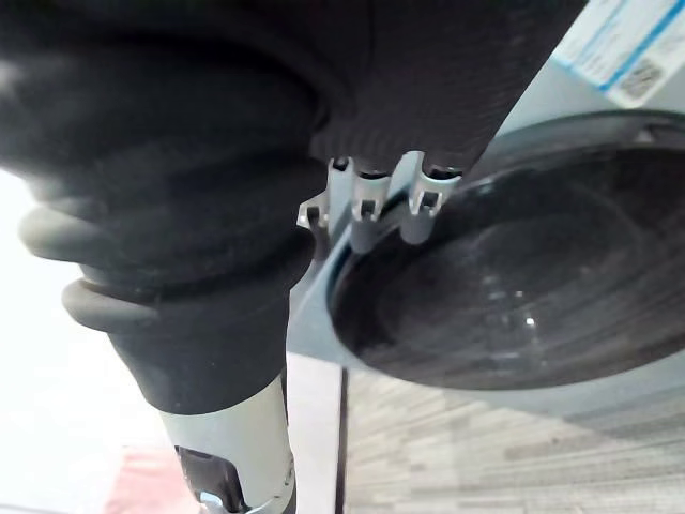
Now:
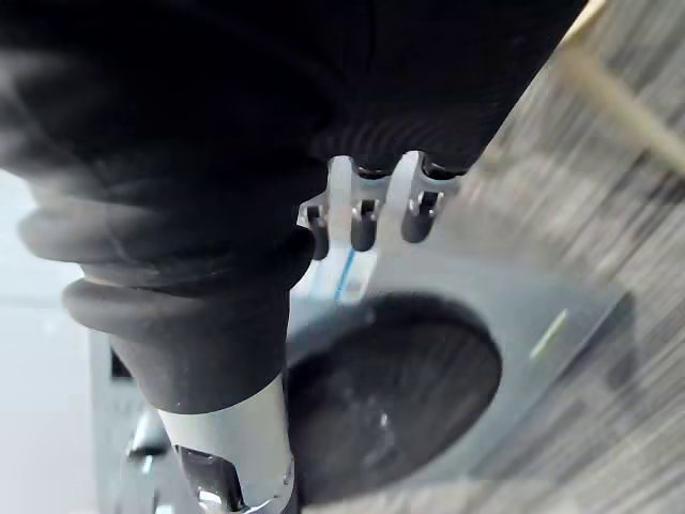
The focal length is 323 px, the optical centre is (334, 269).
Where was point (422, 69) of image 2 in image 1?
on the gripper
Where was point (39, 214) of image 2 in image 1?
on the gripper
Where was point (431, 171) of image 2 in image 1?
on the gripper
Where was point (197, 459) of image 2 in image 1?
on the gripper
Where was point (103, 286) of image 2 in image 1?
on the gripper
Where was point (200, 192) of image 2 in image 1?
on the gripper
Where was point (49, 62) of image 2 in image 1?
on the gripper
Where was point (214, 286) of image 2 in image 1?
on the gripper
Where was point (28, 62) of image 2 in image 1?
on the gripper
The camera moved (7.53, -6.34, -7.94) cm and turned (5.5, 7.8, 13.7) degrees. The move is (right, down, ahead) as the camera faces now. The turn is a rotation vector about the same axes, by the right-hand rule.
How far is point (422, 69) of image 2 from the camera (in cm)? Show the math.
Match in image 1: it moves with the camera, so can't triangulate
Depth by eye ≈ 6.6 cm
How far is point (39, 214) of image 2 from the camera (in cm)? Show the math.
Match in image 1: it moves with the camera, so can't triangulate
Depth by eye ≈ 5.6 cm
